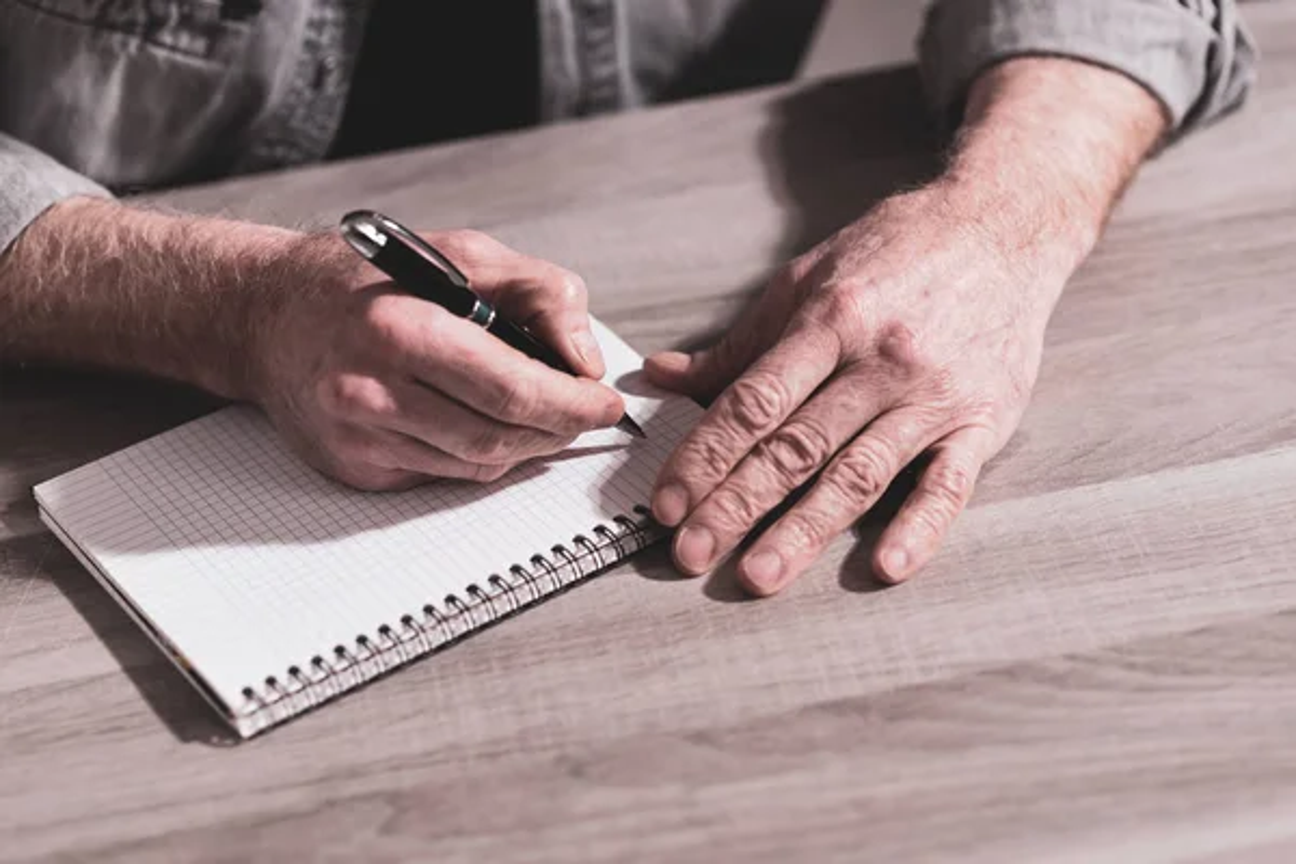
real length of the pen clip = 2 inches
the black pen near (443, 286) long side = 5 inches
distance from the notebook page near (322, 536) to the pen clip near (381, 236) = 4 inches
